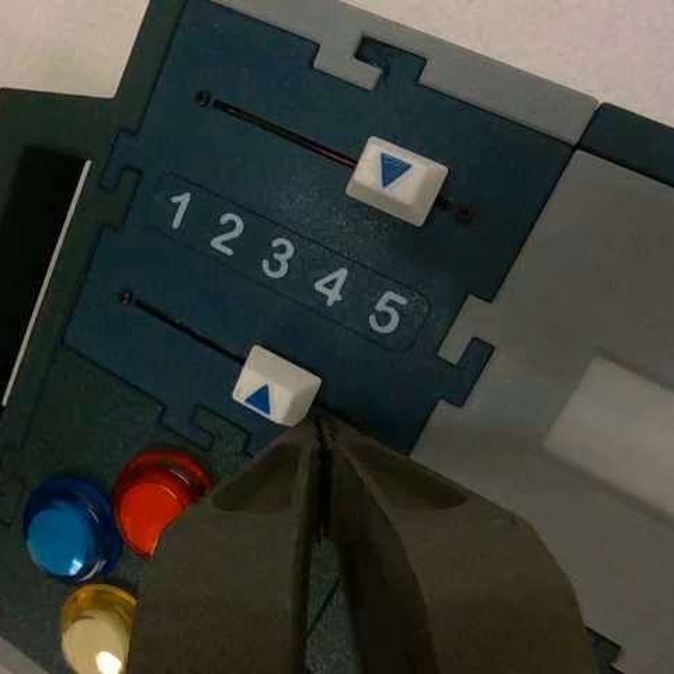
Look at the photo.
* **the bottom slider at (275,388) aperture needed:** 2 cm
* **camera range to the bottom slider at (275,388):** 14 cm
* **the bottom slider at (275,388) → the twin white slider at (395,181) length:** 5 cm
